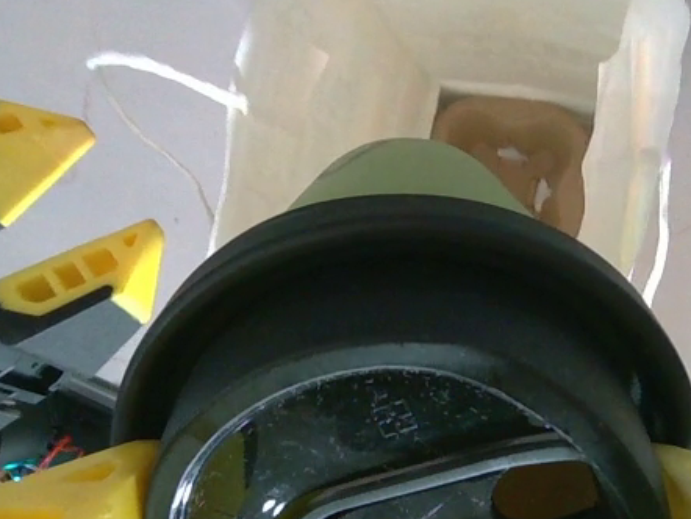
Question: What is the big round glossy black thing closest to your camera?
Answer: A cup lid

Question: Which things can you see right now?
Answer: A green cup with a black lid, a pale bag with a white handle, a brown pulp carrier, yellow gripper parts and some wires

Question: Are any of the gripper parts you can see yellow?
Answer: Yes, they are

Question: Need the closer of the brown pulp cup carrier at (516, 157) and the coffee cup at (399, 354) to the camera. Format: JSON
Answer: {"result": "coffee cup"}

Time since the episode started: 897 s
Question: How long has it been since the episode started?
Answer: 897 s

